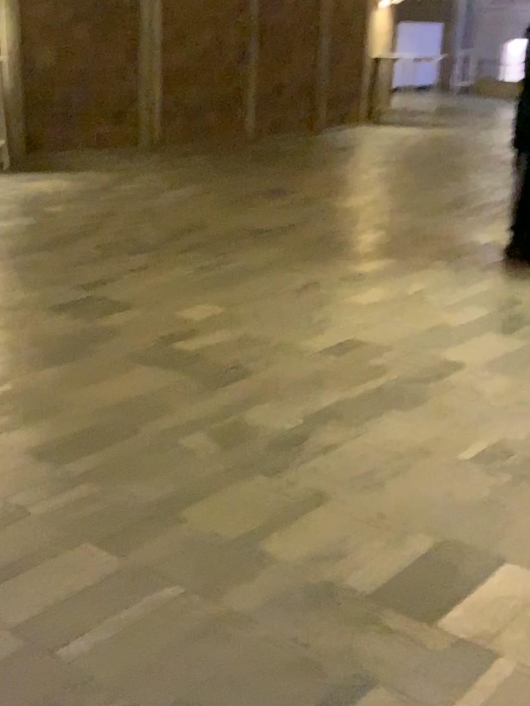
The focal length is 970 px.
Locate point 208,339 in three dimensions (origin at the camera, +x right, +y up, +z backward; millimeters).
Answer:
(-275, 65, -4782)

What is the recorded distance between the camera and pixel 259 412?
3.90 meters

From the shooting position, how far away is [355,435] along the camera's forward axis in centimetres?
372

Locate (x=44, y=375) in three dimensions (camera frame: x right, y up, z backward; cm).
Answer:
(-97, -10, -422)

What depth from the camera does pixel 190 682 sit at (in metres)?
2.28

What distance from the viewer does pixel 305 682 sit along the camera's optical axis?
2297 millimetres

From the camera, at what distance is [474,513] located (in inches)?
124

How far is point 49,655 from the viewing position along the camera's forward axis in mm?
2341

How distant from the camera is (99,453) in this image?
3478mm

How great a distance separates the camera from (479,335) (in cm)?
504

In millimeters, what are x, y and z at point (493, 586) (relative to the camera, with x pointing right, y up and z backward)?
(637, -655, -2741)

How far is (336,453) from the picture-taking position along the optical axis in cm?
355
